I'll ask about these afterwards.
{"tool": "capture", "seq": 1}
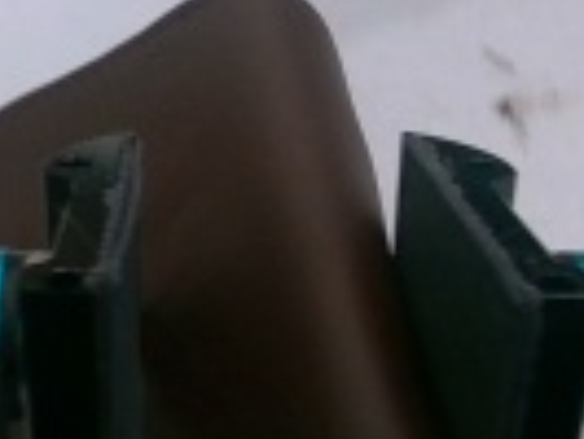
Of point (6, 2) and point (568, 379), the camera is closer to point (568, 379).
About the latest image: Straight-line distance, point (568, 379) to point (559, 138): 0.112 metres.
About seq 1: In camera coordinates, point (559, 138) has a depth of 0.185 metres.
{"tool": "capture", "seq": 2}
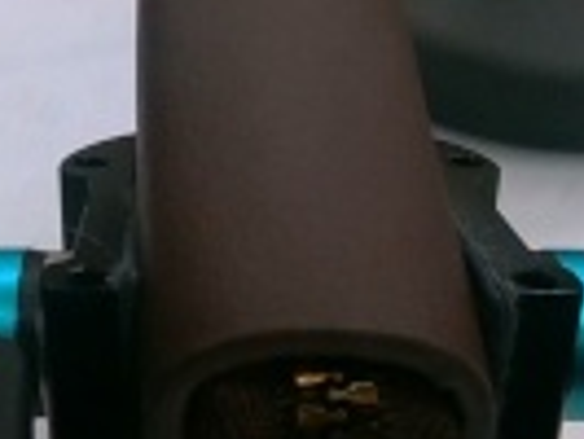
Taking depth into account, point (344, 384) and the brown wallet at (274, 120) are 0.025 metres apart.
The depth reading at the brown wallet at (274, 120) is 0.086 metres.
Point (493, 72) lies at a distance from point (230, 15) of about 0.184 metres.
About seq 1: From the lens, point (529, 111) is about 0.189 metres away.
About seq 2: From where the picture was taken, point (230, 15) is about 0.096 metres away.
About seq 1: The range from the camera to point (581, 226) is 0.172 metres.
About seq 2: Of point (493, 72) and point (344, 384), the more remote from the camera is point (493, 72).
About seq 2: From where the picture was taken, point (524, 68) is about 0.267 metres away.
